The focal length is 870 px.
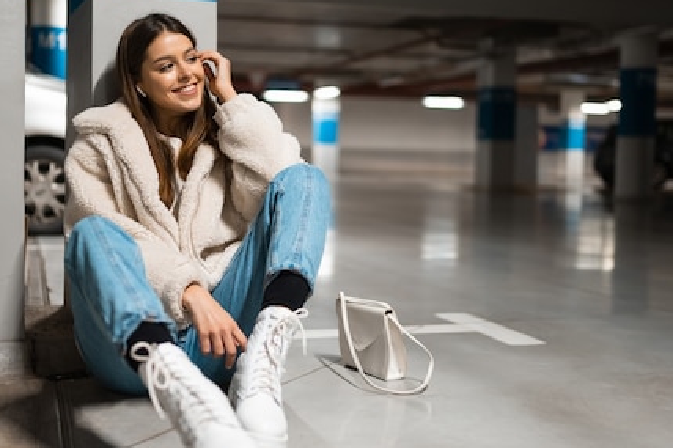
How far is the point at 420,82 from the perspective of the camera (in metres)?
26.3

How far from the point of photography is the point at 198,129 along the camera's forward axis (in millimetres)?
2302

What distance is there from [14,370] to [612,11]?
33.6 ft

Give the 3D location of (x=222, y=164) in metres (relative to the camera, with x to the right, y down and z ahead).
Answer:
(-0.31, -0.16, 2.32)

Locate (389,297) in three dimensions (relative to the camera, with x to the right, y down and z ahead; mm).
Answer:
(245, 345, 4073)

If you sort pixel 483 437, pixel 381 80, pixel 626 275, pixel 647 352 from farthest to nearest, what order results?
pixel 381 80 > pixel 626 275 > pixel 647 352 > pixel 483 437

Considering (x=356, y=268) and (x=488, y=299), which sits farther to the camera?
(x=356, y=268)

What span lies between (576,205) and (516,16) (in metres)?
2.90

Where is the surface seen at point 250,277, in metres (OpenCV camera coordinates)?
(-0.21, 0.13, 2.12)

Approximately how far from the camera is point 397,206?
11.2 m

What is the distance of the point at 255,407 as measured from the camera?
5.67ft

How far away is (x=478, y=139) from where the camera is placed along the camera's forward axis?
1816 centimetres

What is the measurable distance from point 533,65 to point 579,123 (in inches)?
344

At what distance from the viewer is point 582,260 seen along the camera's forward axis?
569 cm

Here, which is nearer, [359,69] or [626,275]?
[626,275]

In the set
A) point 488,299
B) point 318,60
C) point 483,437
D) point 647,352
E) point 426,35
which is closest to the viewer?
point 483,437

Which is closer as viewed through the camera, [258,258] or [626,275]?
[258,258]

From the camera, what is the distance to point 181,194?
225 cm

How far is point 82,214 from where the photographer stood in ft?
6.96

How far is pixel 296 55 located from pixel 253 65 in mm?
2790

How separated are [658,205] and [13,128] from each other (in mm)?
11467

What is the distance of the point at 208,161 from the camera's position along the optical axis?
226 cm

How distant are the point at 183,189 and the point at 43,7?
735cm
